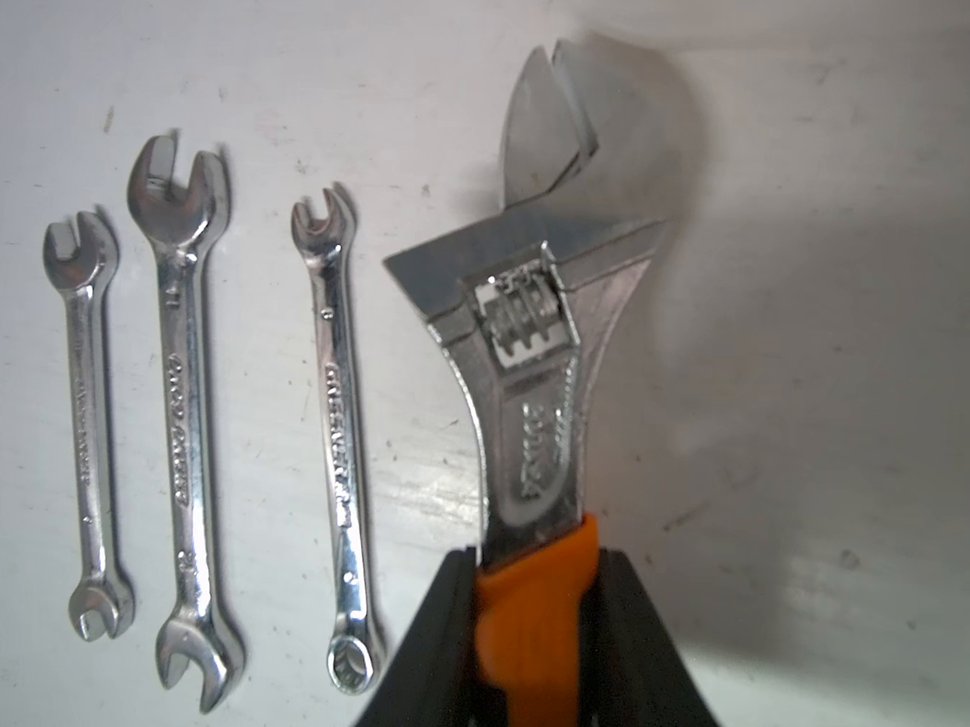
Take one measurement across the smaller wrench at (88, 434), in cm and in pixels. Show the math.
True size ~ 12.1 cm
Edges: (78, 214), (98, 636)
Size in the image = sqrt((98 - 78)**2 + (636 - 214)**2) = 422 px
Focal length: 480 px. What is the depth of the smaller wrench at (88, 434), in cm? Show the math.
Depth = focal length * true size / size in the image = 480 * 12.1 / 422 = 13.8 cm
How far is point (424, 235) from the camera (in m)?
0.115
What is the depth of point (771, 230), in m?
0.095
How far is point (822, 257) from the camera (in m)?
0.093
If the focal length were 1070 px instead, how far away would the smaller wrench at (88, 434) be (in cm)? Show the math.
Depth = focal length * true size / size in the image = 1070 * 12.1 / 422 = 30.7 cm
